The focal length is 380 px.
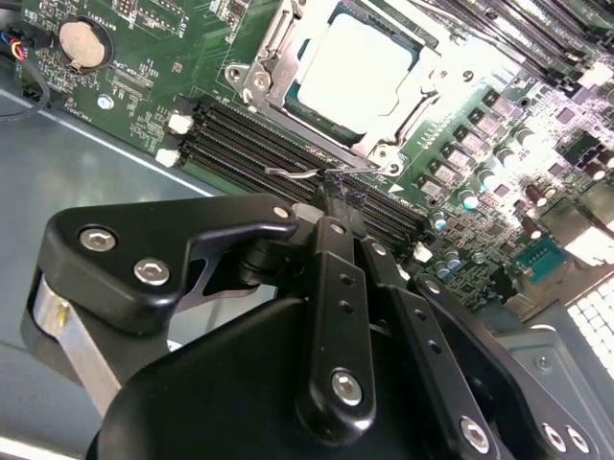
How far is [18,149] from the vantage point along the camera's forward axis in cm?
16.6

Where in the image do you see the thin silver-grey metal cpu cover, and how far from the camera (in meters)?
(279,53), 0.169 meters

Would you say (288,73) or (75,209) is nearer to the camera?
(75,209)

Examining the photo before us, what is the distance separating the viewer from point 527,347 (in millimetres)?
196

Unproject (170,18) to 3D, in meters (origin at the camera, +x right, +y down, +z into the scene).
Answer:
(-0.061, -0.094, 0.169)

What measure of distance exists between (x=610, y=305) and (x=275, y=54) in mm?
202

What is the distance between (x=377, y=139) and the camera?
18.8 cm

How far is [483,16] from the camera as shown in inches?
6.29

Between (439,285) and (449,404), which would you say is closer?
(449,404)

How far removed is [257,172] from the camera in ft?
0.683

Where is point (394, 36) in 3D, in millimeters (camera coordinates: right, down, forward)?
(38, -82, 162)

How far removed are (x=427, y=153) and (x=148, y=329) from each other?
16.8 cm

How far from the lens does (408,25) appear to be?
162 mm

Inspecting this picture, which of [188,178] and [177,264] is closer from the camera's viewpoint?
[177,264]

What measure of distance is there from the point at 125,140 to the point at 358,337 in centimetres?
18.2

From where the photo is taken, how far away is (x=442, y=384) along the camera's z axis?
72mm

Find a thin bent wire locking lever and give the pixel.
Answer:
(299, 175)

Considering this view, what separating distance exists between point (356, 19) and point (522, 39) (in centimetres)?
7.3

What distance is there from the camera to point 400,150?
0.650 ft
